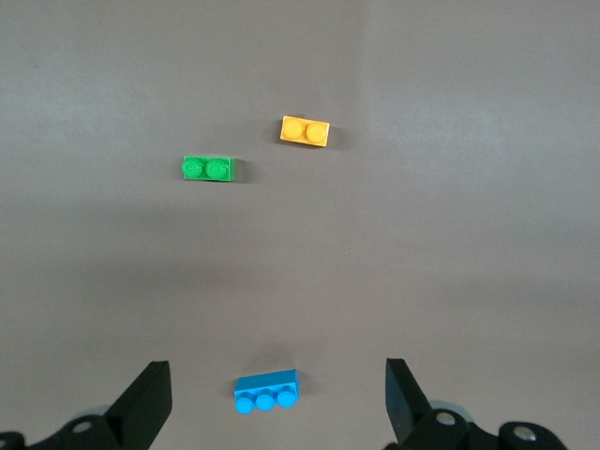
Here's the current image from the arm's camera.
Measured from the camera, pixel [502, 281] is 555 millimeters away.
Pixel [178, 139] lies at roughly 518 millimeters from the camera.
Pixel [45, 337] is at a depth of 571 millimeters.
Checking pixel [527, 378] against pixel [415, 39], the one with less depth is pixel [415, 39].
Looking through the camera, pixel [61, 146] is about 520 millimeters away.
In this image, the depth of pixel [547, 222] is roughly 539 millimeters.
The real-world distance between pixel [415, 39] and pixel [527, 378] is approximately 550 millimeters.
